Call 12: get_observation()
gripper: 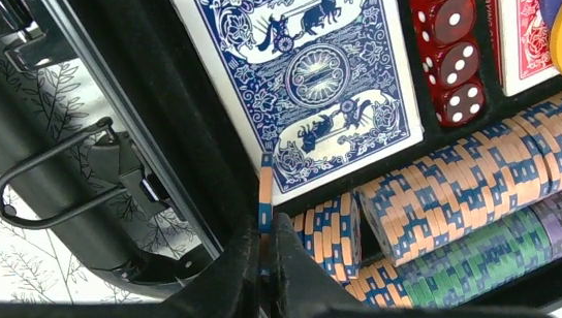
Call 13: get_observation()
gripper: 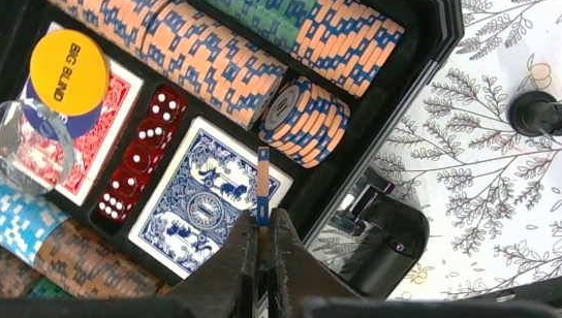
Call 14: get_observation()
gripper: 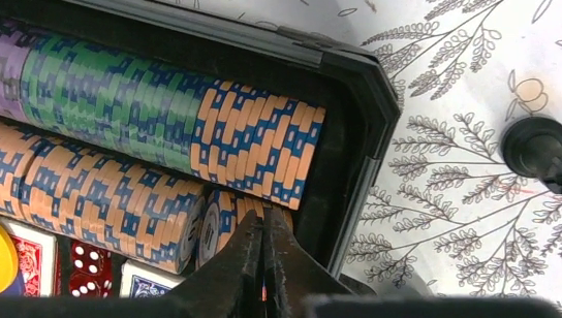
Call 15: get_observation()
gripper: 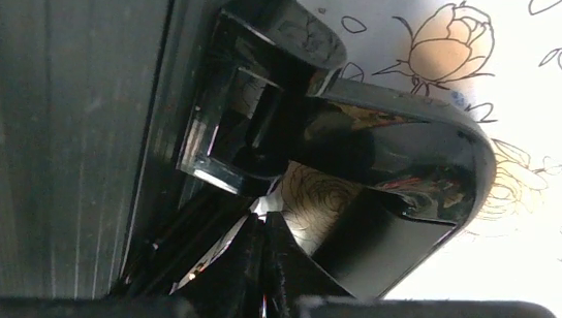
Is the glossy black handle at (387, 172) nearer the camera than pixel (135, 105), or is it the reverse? Pixel (135, 105).
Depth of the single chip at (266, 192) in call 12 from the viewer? 13.4 cm.
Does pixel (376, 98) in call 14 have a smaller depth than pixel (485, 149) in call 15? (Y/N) N.
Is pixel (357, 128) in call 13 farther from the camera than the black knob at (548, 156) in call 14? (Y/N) Y.
